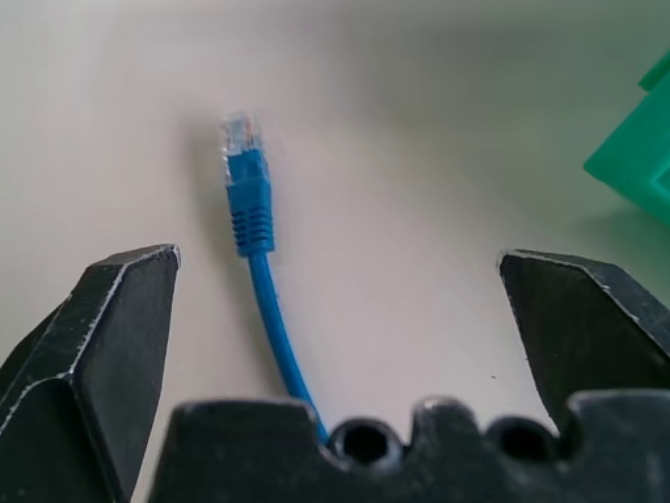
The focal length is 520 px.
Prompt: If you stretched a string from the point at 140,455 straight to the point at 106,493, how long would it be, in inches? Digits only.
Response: 0.3

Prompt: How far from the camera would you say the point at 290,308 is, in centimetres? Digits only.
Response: 14.1

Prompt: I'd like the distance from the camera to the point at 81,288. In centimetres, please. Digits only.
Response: 7.0

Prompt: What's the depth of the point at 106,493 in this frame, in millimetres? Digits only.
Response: 65

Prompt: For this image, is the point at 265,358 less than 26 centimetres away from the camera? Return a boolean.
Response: true

